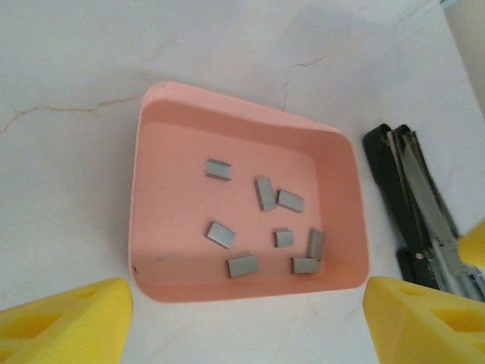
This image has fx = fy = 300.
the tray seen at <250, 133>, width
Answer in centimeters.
18.2

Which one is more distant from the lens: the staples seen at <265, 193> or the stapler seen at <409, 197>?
stapler

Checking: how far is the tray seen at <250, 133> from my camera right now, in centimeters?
25.0

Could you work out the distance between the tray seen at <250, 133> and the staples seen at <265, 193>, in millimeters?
52

